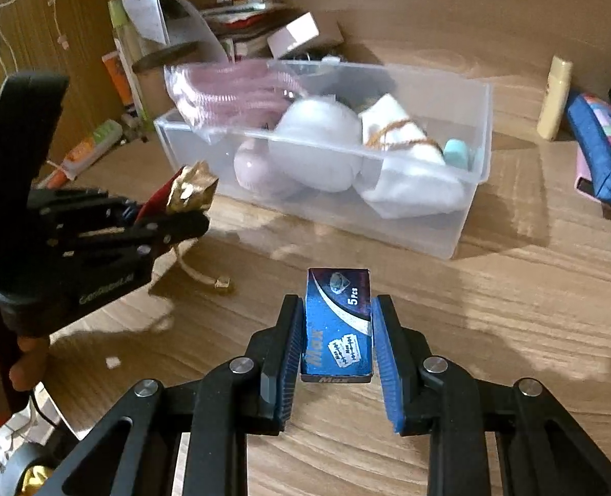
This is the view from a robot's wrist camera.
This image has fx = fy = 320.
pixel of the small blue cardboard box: <338, 325>
